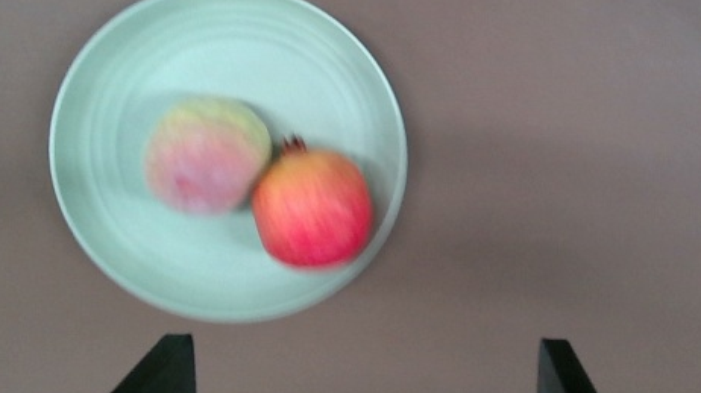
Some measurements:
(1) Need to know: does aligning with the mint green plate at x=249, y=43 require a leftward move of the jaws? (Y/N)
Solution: Y
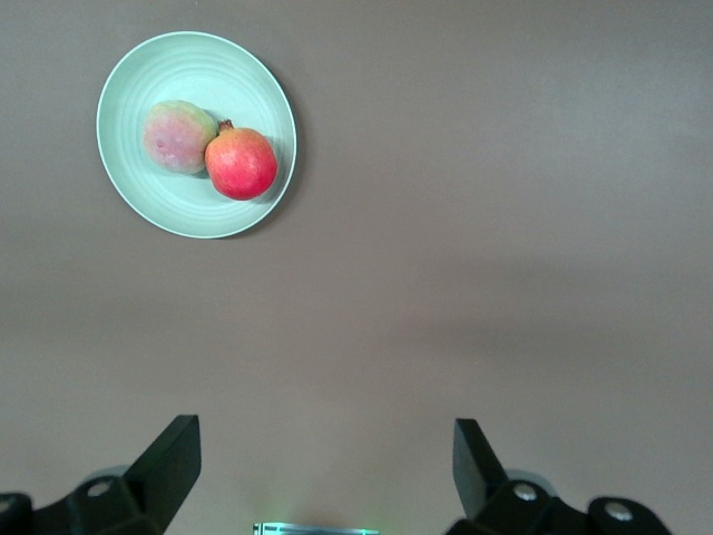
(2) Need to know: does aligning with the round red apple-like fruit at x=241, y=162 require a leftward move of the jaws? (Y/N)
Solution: Y
